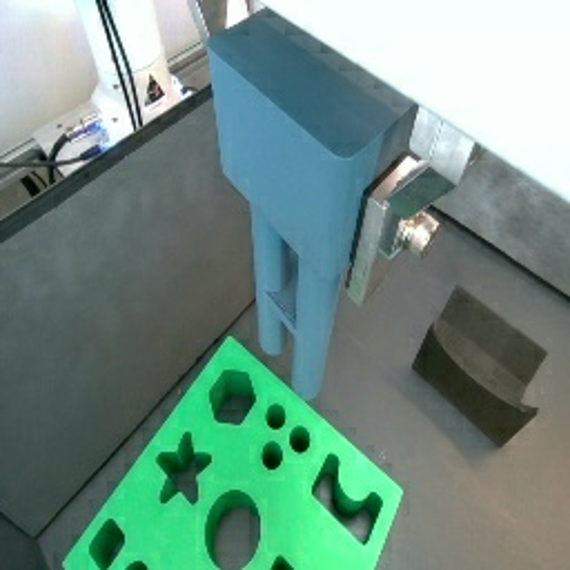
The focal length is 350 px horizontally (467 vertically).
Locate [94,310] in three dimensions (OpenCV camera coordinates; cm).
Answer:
(-20.8, 2.0, 39.2)

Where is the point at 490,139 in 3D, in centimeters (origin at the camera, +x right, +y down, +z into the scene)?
(4.0, -2.1, 6.5)

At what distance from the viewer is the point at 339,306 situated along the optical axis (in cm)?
50.5

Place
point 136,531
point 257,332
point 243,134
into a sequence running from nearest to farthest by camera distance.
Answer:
1. point 243,134
2. point 136,531
3. point 257,332

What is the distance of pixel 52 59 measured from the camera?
712 mm

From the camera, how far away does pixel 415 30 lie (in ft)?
0.213

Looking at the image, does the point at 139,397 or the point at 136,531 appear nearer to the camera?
the point at 136,531

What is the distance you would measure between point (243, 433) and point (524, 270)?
46.7 cm

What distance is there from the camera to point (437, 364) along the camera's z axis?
1.375 feet

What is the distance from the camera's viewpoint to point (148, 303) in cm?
42.4

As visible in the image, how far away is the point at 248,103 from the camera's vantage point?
114 mm

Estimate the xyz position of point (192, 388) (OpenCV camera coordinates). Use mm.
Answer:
(-97, 86, 394)

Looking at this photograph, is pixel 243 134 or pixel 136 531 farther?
pixel 136 531

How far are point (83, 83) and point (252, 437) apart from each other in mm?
742

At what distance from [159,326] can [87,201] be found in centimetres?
13.4

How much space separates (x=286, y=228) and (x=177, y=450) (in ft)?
0.962

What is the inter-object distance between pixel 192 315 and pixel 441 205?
0.431 meters

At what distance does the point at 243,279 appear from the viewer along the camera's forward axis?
496 millimetres

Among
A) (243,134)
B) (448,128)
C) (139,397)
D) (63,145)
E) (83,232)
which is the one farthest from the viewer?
(63,145)

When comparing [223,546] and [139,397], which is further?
[139,397]

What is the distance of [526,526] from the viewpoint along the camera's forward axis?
36.8cm

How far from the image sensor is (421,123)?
100 mm

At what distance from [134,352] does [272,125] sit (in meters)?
0.365
